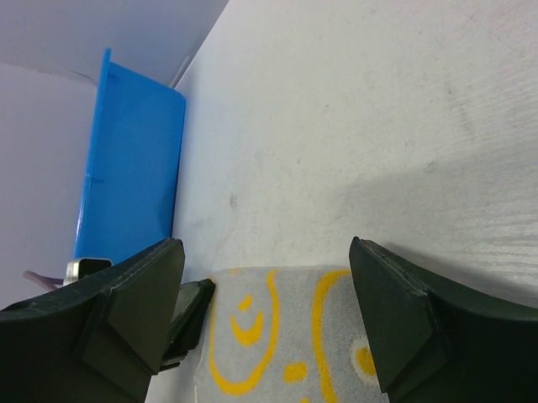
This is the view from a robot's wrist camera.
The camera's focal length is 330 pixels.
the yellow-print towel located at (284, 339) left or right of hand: right
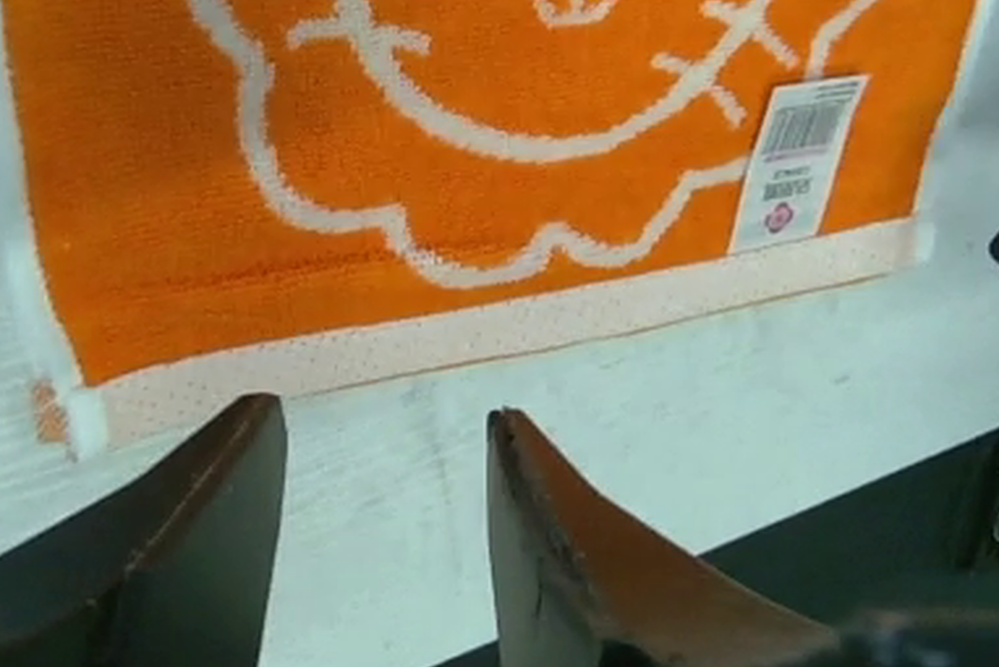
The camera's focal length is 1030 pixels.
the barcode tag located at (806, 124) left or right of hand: right
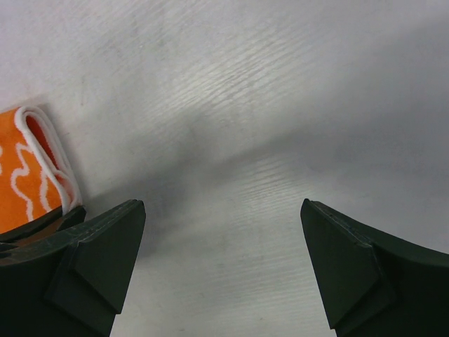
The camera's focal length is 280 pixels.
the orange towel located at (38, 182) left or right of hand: left
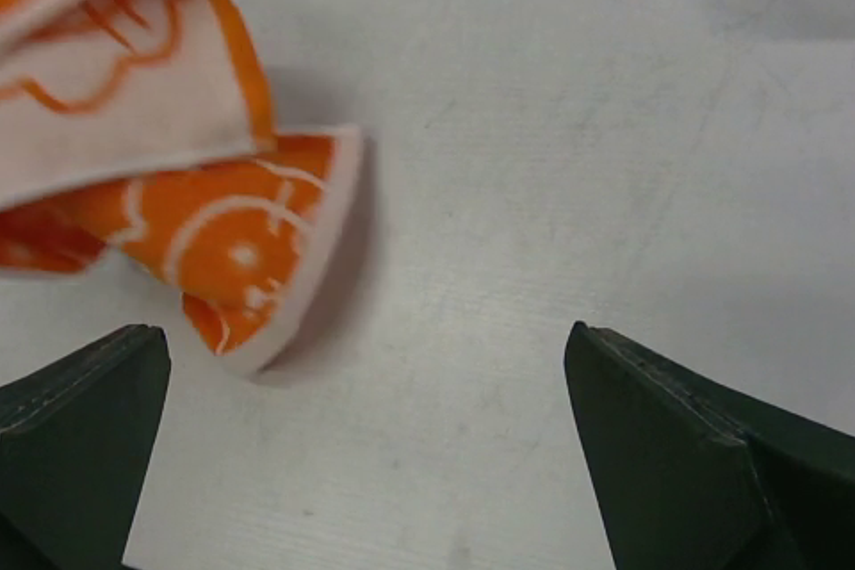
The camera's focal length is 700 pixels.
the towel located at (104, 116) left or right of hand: left
